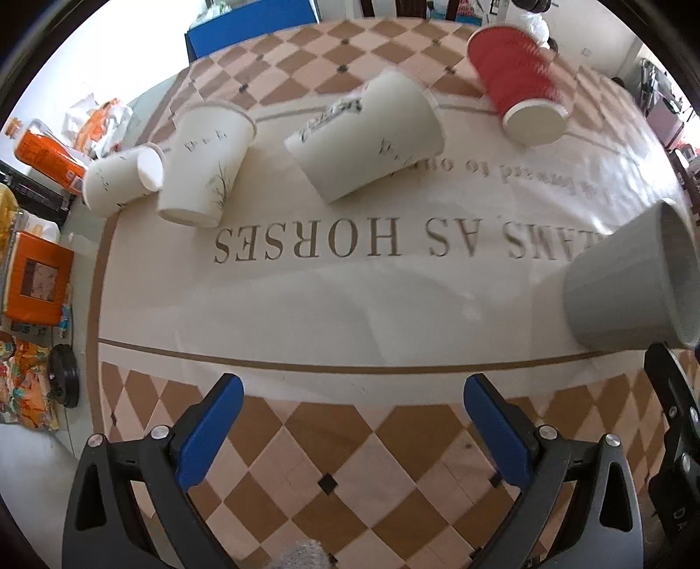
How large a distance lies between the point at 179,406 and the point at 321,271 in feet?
0.540

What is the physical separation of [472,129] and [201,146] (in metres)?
0.226

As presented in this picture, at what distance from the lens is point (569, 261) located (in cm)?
16.1

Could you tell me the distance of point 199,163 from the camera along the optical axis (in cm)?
15.2

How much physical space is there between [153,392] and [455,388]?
9.75 inches

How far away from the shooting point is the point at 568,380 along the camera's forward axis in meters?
0.145

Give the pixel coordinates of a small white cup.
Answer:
(120, 180)

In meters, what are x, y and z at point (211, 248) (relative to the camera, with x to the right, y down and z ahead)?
(-0.115, -0.039, 0.197)

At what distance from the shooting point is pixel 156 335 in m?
0.189

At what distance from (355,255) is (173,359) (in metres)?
0.172

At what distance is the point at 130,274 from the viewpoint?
0.675ft

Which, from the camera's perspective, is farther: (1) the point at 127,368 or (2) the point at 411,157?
(1) the point at 127,368

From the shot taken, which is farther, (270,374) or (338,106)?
(270,374)

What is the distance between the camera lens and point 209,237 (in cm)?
19.9

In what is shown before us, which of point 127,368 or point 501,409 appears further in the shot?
point 127,368

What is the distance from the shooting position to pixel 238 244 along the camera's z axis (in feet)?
0.636

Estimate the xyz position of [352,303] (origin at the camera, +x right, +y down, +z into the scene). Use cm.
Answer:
(0.1, 0.5, 17.5)

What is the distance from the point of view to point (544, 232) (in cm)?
16.7
